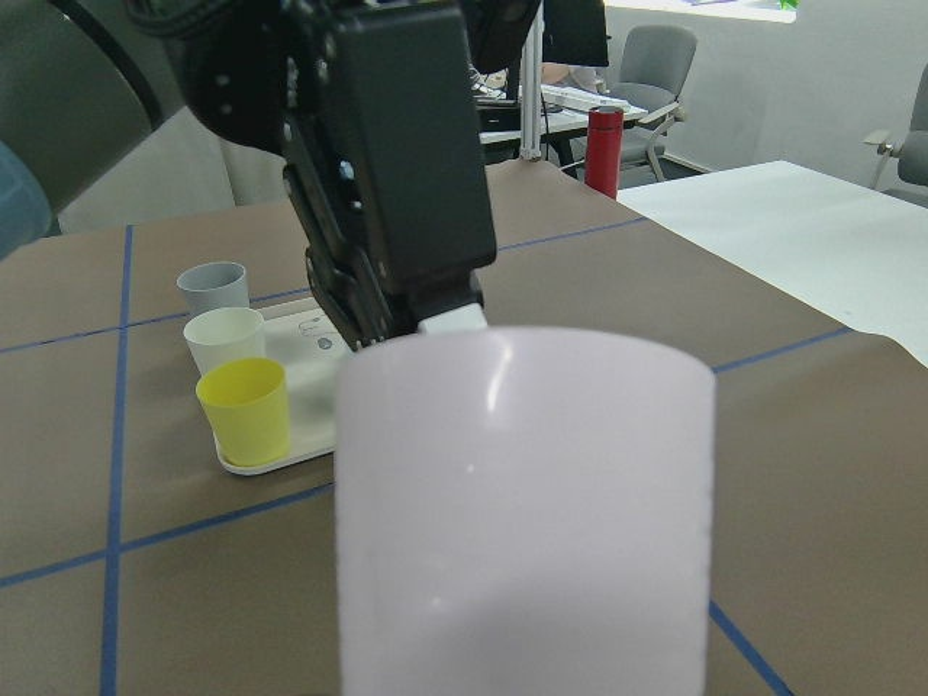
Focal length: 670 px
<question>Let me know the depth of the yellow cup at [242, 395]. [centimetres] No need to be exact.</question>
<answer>62 centimetres.</answer>
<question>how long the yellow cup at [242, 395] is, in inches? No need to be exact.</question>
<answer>4 inches.</answer>
